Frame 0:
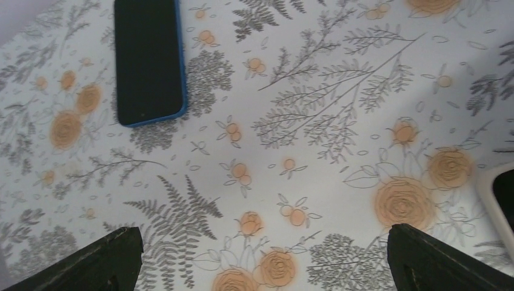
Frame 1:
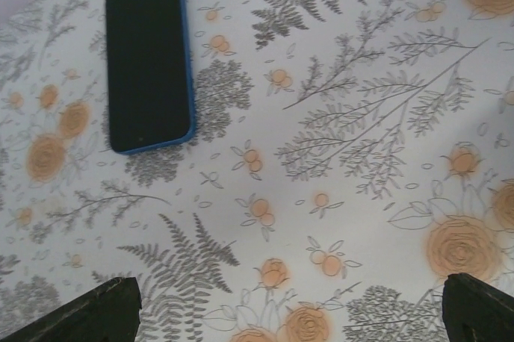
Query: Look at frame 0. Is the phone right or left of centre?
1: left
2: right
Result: 1
